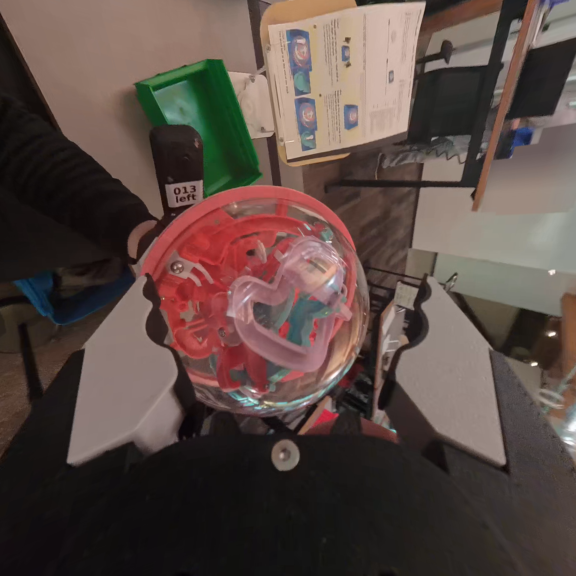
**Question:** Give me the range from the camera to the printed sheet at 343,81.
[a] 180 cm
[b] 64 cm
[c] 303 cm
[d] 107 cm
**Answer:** b

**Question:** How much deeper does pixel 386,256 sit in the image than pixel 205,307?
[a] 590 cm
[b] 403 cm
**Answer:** b

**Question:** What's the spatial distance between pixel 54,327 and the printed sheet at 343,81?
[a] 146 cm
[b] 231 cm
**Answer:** a

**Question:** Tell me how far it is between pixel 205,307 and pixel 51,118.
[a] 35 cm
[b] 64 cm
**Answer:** b

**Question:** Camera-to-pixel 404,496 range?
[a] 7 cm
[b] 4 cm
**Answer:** b

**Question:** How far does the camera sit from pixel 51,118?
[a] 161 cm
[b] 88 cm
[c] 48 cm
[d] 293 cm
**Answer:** c

